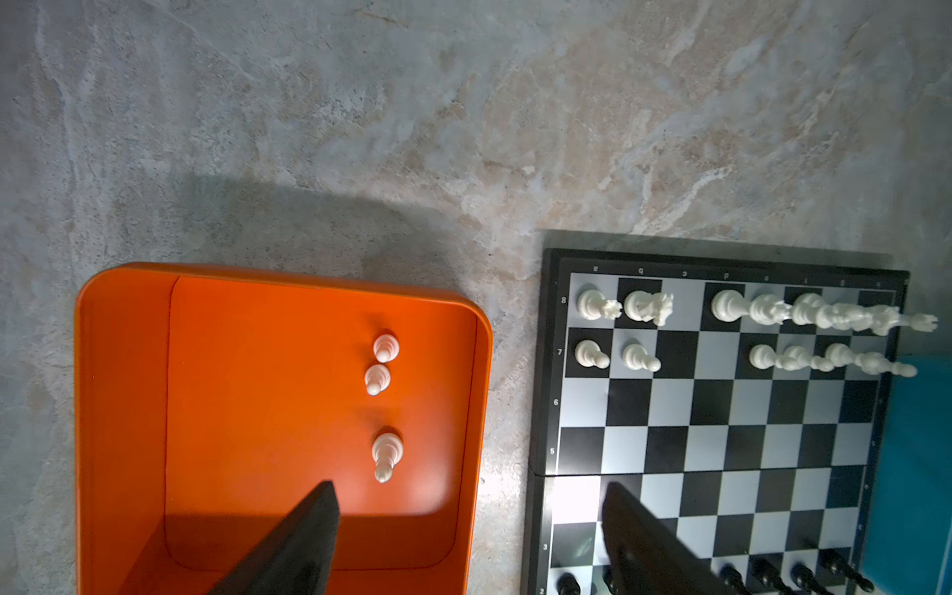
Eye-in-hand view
Which sideways direction, left or right, would bring the gripper nearer to the white pawn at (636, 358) as the camera sees it?
(a) left
(b) right
b
When laying out callouts, which side of the white pawn, left or right, is farther from the gripper?
(a) left
(b) right
b
